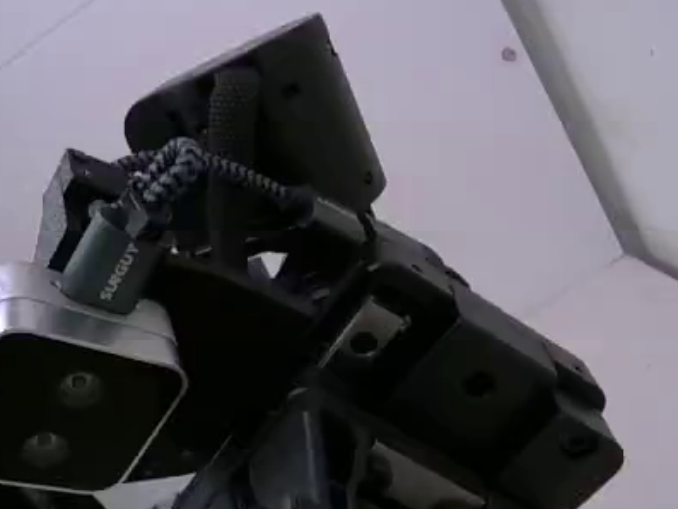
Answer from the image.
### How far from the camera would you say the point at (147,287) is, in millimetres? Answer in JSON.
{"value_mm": 144}

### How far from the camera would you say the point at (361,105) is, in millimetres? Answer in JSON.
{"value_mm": 788}

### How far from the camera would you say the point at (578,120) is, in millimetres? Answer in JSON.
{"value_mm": 849}

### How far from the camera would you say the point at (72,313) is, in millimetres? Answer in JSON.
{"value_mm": 125}

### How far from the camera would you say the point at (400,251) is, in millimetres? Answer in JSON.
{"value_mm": 149}

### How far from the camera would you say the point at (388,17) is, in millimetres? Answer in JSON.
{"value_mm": 767}

